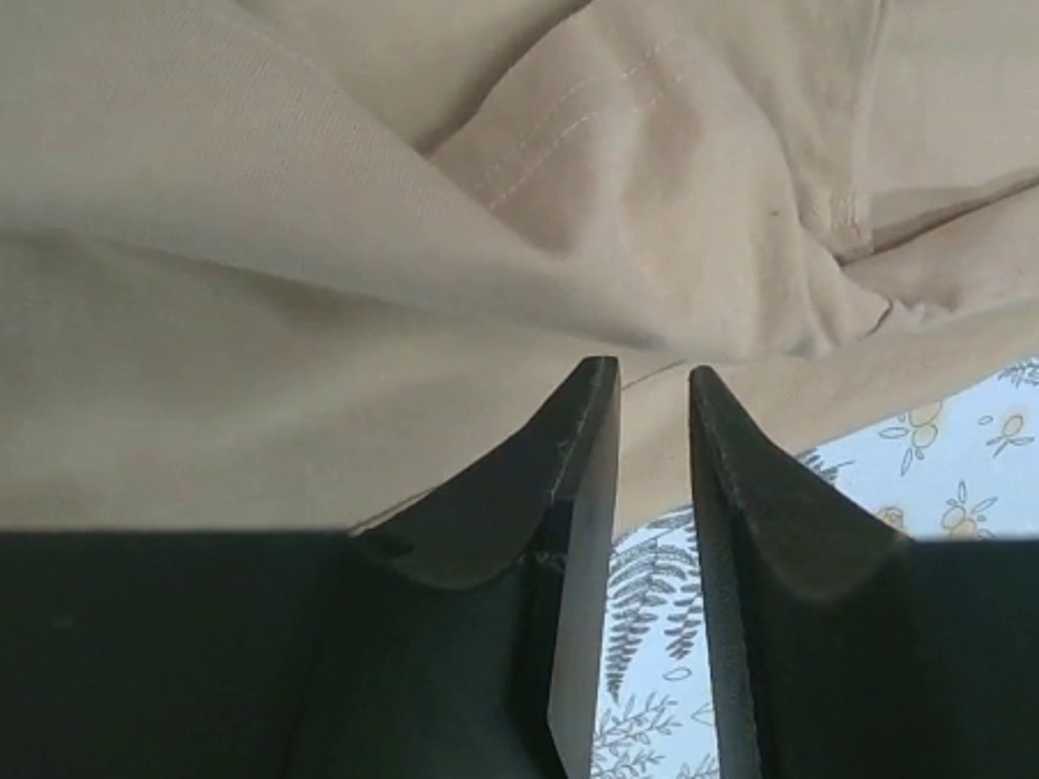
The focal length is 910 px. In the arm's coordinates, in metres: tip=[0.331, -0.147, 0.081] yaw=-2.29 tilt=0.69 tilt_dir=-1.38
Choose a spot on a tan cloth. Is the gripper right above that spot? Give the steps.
Tan cloth: pixel (414, 60)
Where the gripper would land: (616, 350)
Offset right in the picture: about -0.020 m
Offset up in the picture: about 0.046 m
Picture right, in the arm's axes = (cos(yaw), sin(yaw)) = (cos(-2.29), sin(-2.29)) = (-0.659, -0.752)
Picture up, in the arm's axes = (-sin(yaw), cos(yaw)) = (0.752, -0.659)
Move = offset right * picture right + offset up * picture up = -0.020 * (-0.659, -0.752) + 0.046 * (0.752, -0.659) = (0.048, -0.015) m
Target = tip + move = (0.331, -0.147) + (0.048, -0.015) = (0.379, -0.162) m
Distance to move = sqrt(0.048^2 + (-0.015)^2) = 0.050 m
Lined up (within 0.02 m)? 0.050 >= 0.02, so no
